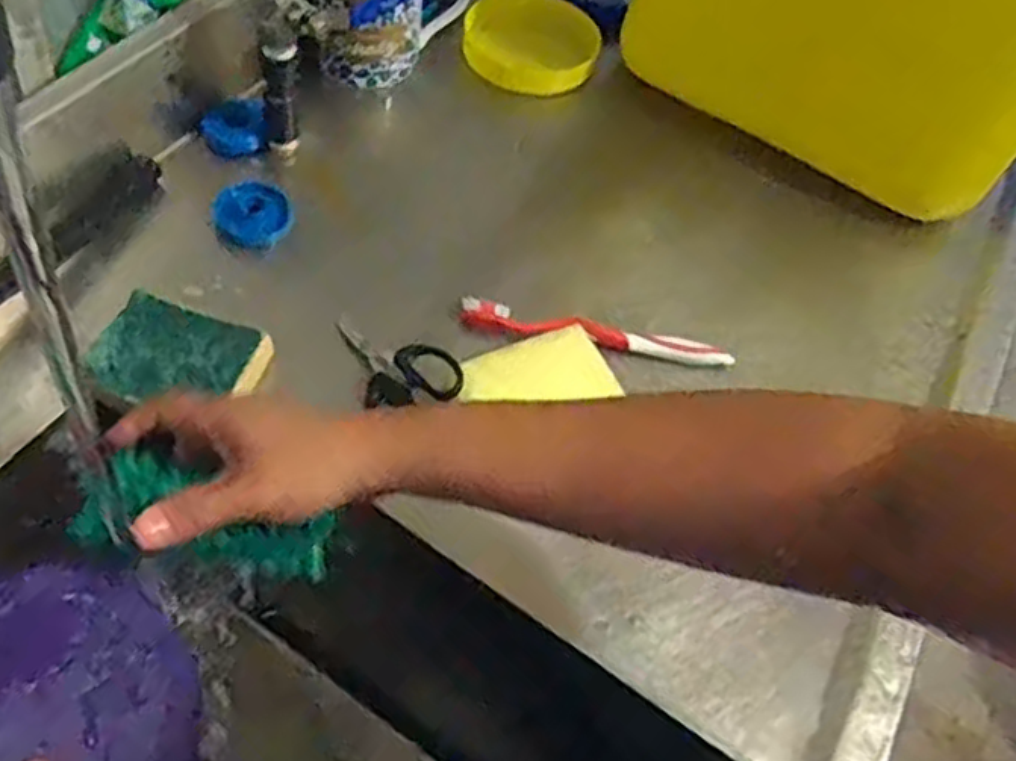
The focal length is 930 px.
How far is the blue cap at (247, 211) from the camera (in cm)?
68.2
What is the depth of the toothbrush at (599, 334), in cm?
63.7
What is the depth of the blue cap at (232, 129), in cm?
73.9
